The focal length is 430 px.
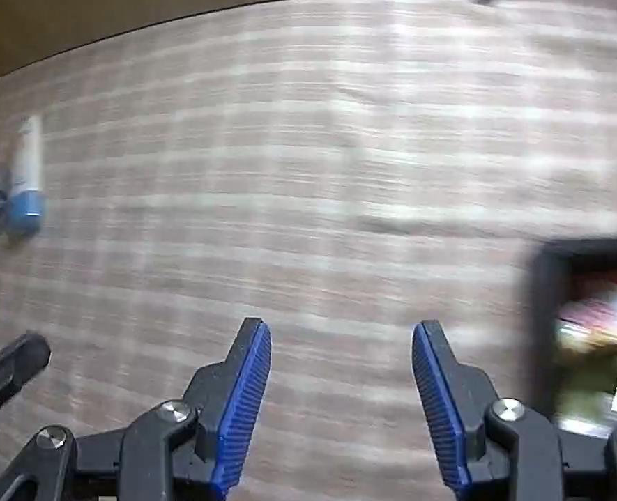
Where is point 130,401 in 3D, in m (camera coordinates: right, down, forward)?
(-0.134, 0.114, 0.291)

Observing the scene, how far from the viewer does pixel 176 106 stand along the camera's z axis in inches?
13.87

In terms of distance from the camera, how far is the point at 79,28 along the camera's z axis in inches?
15.44

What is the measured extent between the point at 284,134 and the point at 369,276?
12.4cm

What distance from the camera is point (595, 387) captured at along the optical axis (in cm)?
18.9

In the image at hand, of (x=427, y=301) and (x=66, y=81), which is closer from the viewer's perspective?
(x=427, y=301)

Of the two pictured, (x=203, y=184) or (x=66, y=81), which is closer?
(x=203, y=184)

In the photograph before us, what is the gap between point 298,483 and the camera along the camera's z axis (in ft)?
0.802

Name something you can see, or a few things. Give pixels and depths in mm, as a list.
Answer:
- black bin [548, 311]: 212 mm

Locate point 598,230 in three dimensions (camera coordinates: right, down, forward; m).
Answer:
(0.178, -0.010, 0.223)

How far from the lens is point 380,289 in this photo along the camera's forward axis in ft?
0.851

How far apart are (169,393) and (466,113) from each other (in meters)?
0.284

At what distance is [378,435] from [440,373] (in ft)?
0.562

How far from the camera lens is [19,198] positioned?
1.219 ft

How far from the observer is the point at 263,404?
0.264m

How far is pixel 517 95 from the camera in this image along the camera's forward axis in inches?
10.23

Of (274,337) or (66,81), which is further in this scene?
(66,81)

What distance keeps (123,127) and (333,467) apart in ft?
1.099
